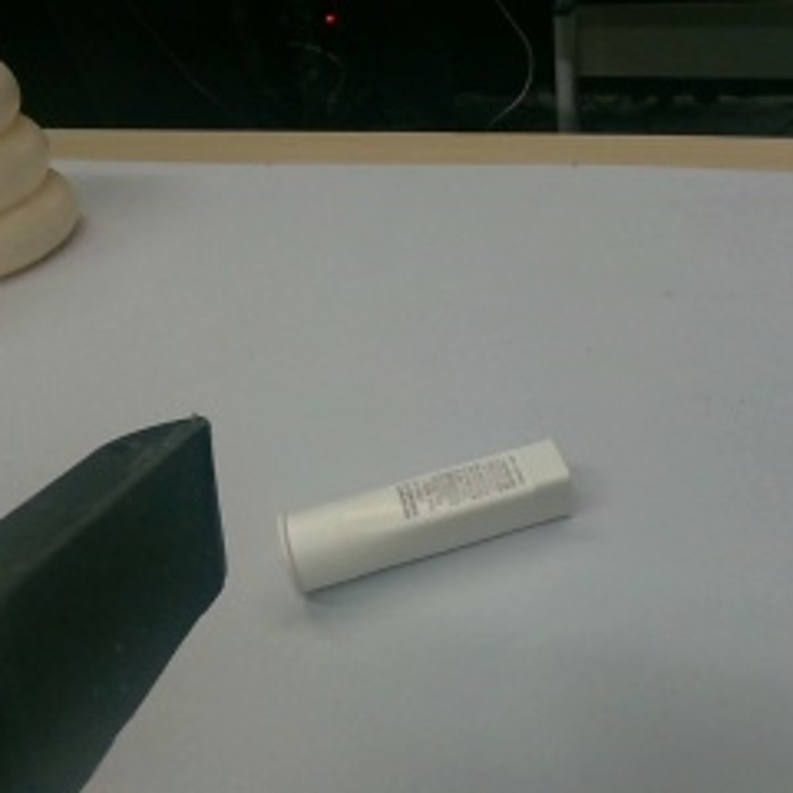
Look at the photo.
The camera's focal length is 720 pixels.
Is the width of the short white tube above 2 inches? no
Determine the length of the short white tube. 3.4 inches
